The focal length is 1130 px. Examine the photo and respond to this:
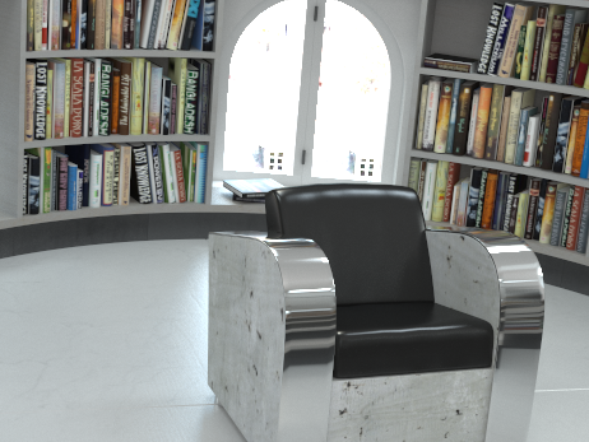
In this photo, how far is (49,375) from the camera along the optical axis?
377cm

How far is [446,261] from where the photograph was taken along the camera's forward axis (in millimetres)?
3573

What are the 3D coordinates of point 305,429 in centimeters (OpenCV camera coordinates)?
(3, 58, 314)

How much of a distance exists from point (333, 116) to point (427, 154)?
26.5m

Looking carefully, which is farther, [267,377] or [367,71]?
[367,71]

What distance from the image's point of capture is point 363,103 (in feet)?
105

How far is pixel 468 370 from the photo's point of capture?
3309mm

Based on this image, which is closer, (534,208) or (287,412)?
(287,412)

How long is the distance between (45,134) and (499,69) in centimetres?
207

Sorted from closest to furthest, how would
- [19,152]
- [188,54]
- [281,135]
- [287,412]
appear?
[287,412]
[19,152]
[188,54]
[281,135]

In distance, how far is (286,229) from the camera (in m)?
3.53

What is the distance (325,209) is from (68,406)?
1027mm

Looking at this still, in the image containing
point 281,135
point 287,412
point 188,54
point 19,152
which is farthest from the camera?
point 281,135

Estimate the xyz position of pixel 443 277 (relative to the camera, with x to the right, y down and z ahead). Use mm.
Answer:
(470, 177, 3600)

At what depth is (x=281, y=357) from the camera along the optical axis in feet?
10.1

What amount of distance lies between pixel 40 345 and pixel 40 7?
1.56m

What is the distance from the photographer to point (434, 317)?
3386mm

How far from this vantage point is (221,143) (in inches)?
230

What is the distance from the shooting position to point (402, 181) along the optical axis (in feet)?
17.7

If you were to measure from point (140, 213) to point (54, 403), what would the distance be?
1.82 meters

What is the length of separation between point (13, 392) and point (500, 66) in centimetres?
271

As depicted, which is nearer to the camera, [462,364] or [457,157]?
[462,364]

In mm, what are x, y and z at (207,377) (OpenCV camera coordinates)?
(-299, 536, 3868)
